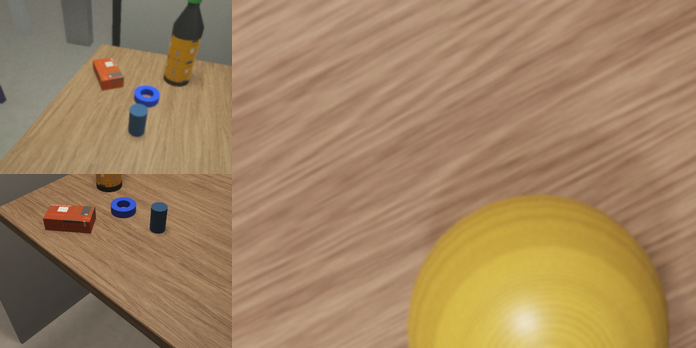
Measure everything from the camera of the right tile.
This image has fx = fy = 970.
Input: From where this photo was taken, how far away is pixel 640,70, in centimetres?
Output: 21.5
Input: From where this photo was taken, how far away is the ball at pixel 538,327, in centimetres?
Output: 17.2
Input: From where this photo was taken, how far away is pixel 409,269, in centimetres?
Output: 22.3
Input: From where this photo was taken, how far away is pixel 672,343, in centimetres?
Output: 22.7
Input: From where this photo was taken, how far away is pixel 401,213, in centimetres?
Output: 22.0
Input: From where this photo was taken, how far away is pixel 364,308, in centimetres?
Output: 22.4
